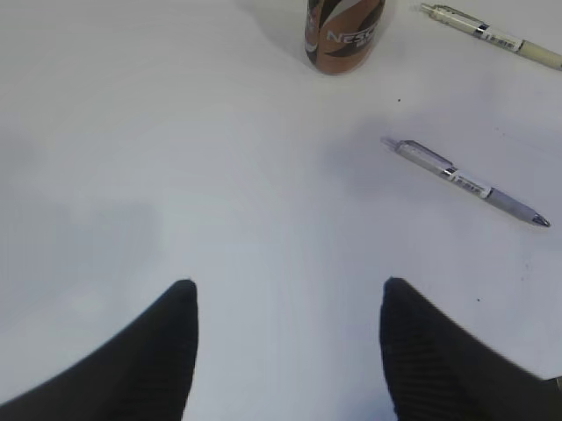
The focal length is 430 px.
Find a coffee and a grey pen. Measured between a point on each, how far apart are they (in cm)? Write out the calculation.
Coffee: at (344, 33), depth ≈ 32.0 cm
Grey pen: at (465, 183), depth ≈ 36.1 cm
Gap in the image plane ≈ 15.3 cm
Depth gap = 36.1 - 32.0 = 4.1 cm
Distance = √(gap in the image plane² + depth gap²) = √(15.3² + 4.1²) = 15.8 cm
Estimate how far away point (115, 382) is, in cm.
7.1
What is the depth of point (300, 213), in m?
0.360
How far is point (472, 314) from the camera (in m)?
0.344
